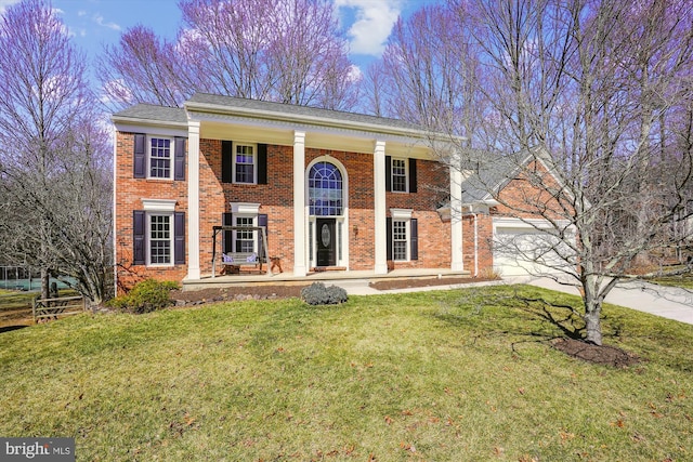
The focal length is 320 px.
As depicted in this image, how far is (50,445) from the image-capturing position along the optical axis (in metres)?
3.26

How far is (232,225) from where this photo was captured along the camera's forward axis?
1166cm

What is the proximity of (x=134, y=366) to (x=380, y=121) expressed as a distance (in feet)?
39.5

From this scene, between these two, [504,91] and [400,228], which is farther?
[400,228]

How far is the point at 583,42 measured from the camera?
189 inches

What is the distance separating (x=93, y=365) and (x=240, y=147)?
887cm

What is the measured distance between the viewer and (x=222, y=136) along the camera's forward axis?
11.7m

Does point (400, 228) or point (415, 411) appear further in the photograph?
point (400, 228)

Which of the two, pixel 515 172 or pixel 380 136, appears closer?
pixel 515 172

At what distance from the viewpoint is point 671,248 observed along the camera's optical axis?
5039mm

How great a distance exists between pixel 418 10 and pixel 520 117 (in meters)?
14.2

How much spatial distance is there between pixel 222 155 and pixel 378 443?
11035 mm

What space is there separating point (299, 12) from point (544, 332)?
2065 cm

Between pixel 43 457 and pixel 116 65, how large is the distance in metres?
20.9

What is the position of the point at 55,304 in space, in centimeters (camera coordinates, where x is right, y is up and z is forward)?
(-1023, -259, 1130)

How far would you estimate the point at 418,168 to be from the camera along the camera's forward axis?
13977mm

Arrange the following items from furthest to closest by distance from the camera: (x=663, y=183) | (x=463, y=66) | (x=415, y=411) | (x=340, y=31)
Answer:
1. (x=340, y=31)
2. (x=463, y=66)
3. (x=663, y=183)
4. (x=415, y=411)

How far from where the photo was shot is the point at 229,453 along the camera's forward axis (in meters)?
3.06

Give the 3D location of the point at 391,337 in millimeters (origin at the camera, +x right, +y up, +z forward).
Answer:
(803, -1897, 5746)

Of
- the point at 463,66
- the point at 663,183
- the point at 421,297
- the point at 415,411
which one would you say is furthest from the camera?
the point at 421,297

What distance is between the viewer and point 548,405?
149 inches

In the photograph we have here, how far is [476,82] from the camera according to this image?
18.0 feet

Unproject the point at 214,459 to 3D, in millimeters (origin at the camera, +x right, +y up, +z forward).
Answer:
(-1229, -2134, 3002)
